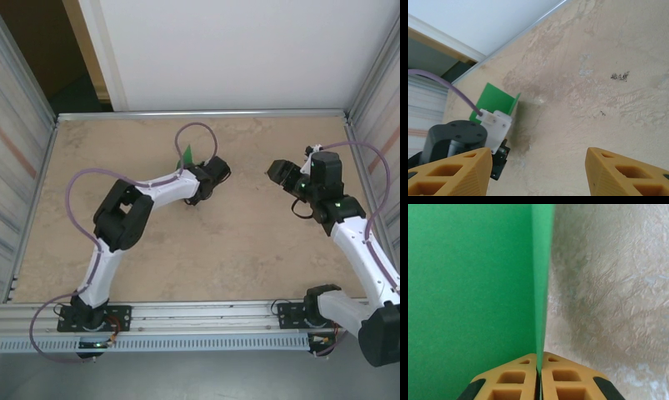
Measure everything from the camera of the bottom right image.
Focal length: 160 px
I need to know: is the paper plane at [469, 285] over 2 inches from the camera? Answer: Yes.
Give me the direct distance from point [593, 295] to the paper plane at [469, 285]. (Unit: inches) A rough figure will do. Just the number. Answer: 3
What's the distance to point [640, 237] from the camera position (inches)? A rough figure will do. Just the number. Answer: 3
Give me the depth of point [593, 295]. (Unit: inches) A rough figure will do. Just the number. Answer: 4
